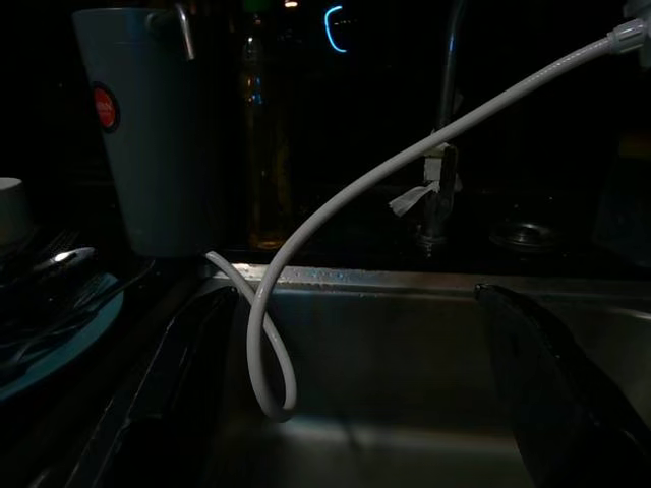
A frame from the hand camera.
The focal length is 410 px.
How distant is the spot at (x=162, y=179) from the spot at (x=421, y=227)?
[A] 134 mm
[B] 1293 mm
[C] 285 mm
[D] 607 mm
C
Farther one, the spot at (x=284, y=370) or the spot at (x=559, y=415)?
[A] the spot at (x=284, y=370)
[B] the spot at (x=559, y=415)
A
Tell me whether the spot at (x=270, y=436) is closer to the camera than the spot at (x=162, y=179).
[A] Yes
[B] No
B
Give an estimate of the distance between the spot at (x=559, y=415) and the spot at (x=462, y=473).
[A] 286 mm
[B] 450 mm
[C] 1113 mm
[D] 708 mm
B
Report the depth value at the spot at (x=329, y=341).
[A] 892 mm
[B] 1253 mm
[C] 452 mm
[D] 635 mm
C
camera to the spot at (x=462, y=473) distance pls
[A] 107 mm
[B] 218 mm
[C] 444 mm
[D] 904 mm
C
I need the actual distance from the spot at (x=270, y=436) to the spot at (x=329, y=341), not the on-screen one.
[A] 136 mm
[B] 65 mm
A
